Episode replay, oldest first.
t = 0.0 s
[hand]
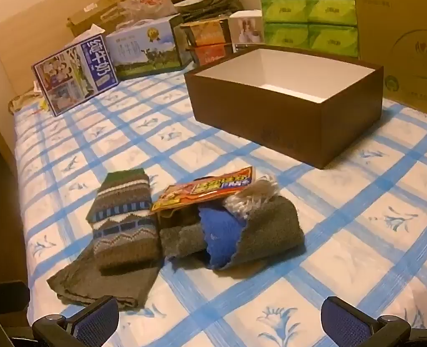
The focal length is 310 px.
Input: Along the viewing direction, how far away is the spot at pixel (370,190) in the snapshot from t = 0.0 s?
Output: about 42.6 cm
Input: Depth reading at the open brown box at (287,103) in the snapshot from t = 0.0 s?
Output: about 46.8 cm
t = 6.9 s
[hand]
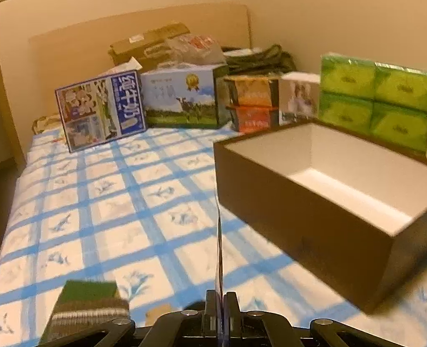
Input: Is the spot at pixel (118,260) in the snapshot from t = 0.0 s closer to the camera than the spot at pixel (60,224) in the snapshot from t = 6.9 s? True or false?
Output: true
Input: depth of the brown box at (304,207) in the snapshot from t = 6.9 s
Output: about 36.4 cm
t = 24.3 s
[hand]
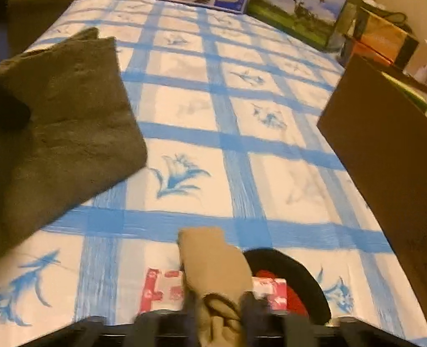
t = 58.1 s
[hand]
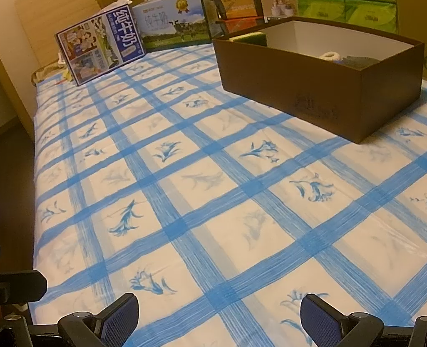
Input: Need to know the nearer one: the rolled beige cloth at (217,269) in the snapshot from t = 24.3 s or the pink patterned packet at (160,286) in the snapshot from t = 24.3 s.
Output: the rolled beige cloth
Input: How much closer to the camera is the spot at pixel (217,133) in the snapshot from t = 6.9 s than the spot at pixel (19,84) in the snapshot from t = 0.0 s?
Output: 56.7 cm
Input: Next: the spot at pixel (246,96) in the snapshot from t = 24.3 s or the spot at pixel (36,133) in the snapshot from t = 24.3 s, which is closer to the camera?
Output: the spot at pixel (36,133) in the snapshot from t = 24.3 s
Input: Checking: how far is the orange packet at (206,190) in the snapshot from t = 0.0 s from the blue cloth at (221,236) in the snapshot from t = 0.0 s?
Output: about 8.2 cm
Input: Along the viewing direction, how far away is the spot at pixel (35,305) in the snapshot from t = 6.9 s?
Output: about 36.2 cm
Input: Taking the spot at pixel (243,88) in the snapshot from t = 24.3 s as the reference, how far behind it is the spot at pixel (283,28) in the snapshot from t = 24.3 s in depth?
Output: about 37.6 cm
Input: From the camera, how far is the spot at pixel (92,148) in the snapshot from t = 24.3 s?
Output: about 21.2 cm
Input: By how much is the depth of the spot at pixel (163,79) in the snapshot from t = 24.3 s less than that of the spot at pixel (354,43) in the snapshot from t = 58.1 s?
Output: 19.8 cm
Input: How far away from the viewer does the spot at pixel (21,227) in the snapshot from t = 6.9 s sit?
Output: about 56.1 cm
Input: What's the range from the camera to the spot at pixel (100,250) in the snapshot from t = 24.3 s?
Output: about 18.8 cm
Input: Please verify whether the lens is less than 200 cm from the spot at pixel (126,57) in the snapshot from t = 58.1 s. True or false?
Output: true
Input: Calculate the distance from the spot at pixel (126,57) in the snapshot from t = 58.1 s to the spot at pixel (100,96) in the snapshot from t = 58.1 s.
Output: about 30.6 cm
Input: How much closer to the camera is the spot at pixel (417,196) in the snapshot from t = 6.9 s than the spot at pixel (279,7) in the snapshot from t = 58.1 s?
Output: 34.6 cm
